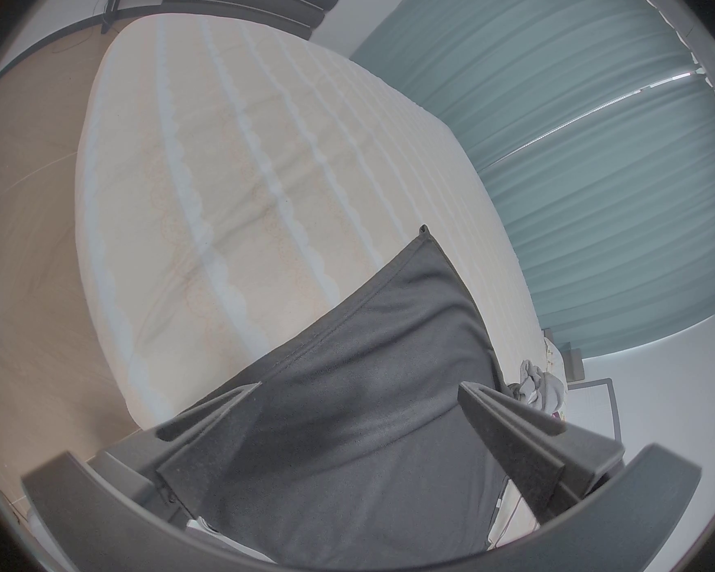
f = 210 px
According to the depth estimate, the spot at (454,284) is 0.338 m from the camera.
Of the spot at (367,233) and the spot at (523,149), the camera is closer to the spot at (367,233).
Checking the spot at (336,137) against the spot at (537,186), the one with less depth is the spot at (336,137).
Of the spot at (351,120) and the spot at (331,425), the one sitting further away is the spot at (351,120).
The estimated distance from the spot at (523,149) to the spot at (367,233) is 1.580 m.
